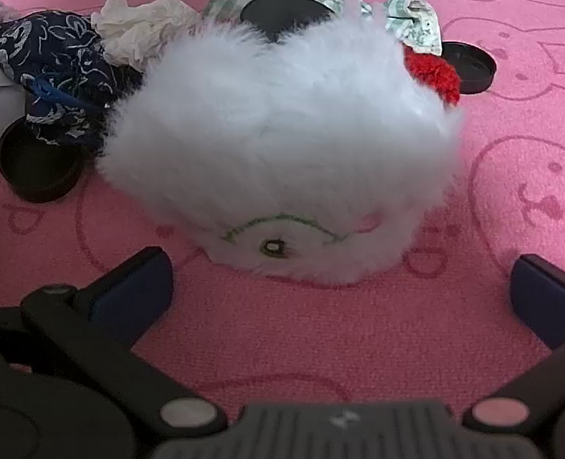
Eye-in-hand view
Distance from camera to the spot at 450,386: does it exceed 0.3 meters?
no

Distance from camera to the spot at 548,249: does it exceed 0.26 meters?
no

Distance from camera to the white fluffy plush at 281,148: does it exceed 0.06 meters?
yes

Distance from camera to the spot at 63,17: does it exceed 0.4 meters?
no

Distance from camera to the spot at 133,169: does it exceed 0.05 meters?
yes

